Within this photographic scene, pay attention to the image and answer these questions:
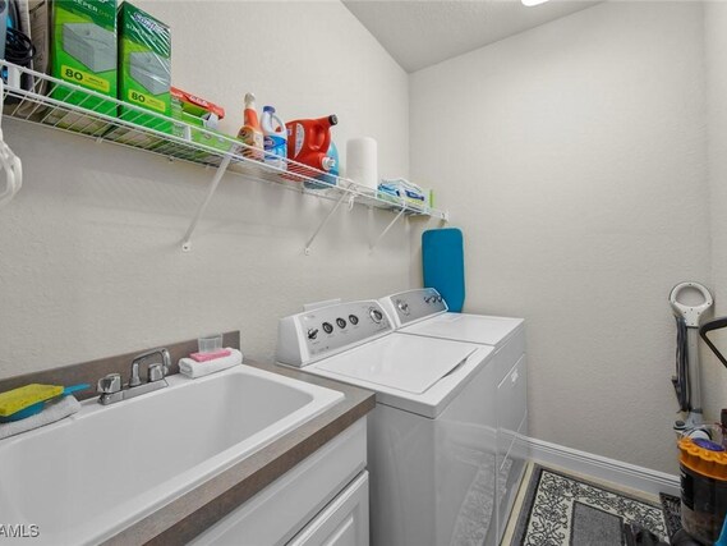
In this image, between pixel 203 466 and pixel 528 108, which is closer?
pixel 203 466

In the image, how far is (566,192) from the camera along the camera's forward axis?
213cm

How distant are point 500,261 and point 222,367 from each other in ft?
6.53

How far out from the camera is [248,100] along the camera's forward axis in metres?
1.21

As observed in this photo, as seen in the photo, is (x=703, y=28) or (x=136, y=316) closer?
(x=136, y=316)

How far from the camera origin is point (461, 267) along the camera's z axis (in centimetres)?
246

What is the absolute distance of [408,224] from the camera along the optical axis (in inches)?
105

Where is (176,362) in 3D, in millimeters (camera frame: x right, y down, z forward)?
(-672, 322, 1131)

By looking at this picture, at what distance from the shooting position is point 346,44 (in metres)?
2.04

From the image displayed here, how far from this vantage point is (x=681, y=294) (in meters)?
1.83

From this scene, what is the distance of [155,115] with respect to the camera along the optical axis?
2.82 ft

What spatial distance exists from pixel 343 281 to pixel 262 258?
596 millimetres

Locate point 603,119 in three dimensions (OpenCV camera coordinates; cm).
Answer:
(151, -97, 202)

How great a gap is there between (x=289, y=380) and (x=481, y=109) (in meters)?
2.40

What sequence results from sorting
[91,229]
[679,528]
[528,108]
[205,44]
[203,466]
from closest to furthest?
[203,466] → [91,229] → [205,44] → [679,528] → [528,108]

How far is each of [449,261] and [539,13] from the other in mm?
1734

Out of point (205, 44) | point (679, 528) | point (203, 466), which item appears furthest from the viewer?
point (679, 528)

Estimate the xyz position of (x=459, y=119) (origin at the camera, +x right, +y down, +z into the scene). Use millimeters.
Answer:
(755, -1211, 2513)

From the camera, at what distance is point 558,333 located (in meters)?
2.17

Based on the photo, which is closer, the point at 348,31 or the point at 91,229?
the point at 91,229

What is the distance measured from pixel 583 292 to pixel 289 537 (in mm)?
2164

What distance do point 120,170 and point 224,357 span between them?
28.3 inches

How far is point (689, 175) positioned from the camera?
5.93ft
